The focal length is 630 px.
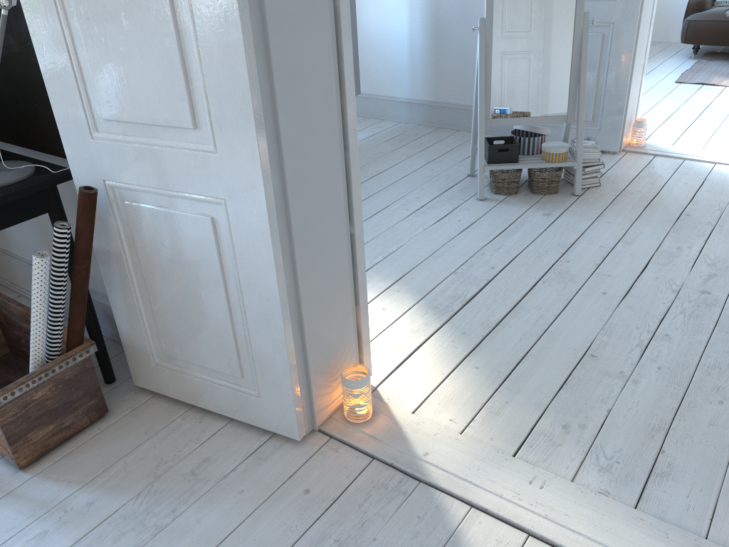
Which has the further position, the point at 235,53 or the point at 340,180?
the point at 340,180

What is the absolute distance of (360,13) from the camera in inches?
185

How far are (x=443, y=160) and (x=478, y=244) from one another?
1.22 metres

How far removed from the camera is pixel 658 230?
300 centimetres

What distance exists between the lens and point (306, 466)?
1.81 m

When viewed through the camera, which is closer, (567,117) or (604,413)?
(604,413)

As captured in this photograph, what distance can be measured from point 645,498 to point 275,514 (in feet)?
3.18

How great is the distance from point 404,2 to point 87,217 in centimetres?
344

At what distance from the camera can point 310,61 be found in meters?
1.50

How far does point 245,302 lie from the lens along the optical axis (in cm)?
169

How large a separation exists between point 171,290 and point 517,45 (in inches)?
90.6

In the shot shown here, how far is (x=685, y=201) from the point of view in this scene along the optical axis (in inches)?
129

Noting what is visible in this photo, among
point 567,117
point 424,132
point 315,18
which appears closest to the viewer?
point 315,18

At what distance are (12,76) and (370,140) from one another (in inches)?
110

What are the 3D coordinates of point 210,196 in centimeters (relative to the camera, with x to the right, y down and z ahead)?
(-38, -22, 157)

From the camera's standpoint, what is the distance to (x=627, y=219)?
123 inches

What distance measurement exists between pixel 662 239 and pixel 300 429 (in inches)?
78.4

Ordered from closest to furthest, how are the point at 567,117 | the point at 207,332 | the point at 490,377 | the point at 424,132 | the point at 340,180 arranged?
the point at 340,180 < the point at 207,332 < the point at 490,377 < the point at 567,117 < the point at 424,132

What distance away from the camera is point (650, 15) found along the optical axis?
3744 mm

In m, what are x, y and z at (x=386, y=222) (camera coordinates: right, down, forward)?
(0.11, -0.32, 3.25)

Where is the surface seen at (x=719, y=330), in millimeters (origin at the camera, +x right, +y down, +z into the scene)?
(1277, 162, 2272)

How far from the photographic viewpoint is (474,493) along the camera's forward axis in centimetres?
167
